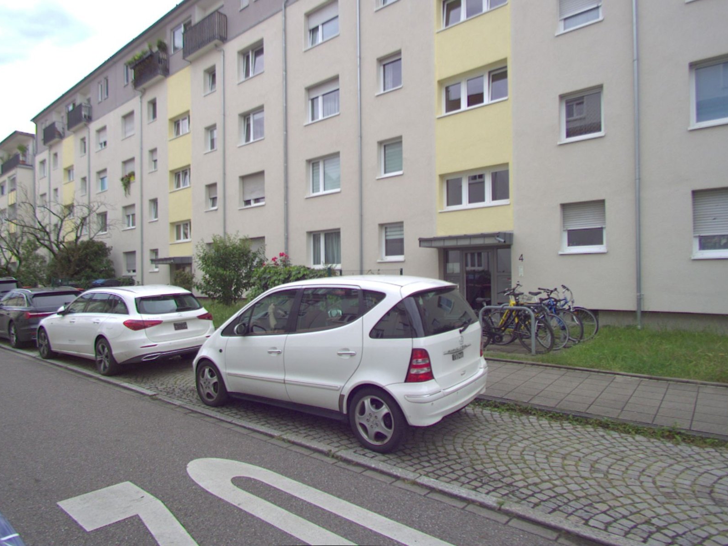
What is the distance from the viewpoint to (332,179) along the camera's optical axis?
16951 mm

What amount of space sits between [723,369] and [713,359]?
16.1 inches

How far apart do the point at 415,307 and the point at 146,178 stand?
25.3m

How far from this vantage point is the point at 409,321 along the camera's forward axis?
420cm

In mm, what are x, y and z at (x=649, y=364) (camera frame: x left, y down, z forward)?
(-3888, 1213, 6514)

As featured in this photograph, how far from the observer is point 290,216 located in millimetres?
17888

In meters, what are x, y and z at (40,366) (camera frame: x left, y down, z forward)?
(6.29, 1.76, 8.43)

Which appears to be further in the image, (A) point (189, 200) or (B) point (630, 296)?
(A) point (189, 200)

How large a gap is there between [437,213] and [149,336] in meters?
9.29

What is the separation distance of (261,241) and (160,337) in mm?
12254

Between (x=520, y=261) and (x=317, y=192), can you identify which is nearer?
(x=520, y=261)

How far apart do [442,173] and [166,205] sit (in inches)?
644

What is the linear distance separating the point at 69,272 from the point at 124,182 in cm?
605

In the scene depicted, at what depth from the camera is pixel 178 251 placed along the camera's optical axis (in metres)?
23.1

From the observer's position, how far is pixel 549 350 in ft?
25.7

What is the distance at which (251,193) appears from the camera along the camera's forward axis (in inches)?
774

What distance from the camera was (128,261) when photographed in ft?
88.6

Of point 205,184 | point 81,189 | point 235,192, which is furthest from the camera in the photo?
point 81,189

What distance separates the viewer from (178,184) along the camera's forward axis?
2410cm

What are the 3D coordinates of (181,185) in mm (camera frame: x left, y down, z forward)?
(9688, -4495, 23444)

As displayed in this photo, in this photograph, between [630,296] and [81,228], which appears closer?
[630,296]

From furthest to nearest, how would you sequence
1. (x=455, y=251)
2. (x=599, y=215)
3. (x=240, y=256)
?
(x=240, y=256)
(x=455, y=251)
(x=599, y=215)

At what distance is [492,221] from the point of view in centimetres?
1291
